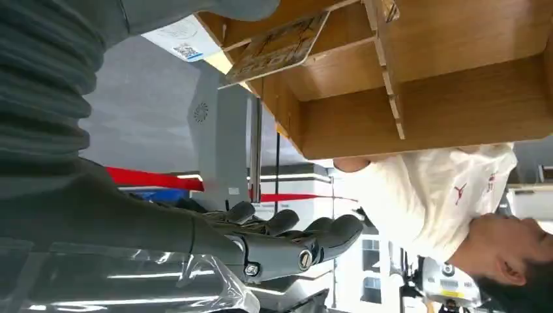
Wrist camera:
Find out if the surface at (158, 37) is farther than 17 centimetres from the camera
Yes

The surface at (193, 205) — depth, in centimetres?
117.7 centimetres

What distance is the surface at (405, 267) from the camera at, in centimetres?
178.3 centimetres

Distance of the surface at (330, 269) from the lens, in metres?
5.742 metres

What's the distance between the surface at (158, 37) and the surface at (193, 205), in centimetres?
99.0 centimetres

